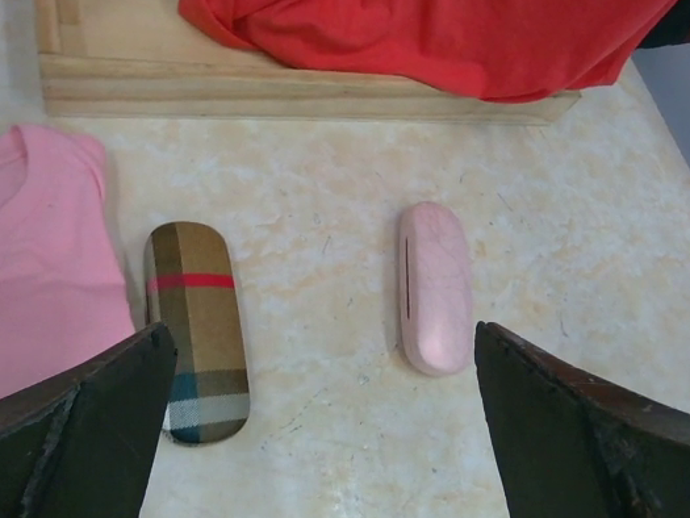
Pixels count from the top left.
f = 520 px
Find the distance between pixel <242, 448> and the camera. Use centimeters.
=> It's about 35.3 cm away.
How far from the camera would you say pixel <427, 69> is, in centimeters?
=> It's roughly 51.8 cm from the lens.
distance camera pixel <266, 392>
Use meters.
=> Pixel <266, 392> sits about 0.376 m away.
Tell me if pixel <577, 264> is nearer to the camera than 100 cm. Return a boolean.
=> true
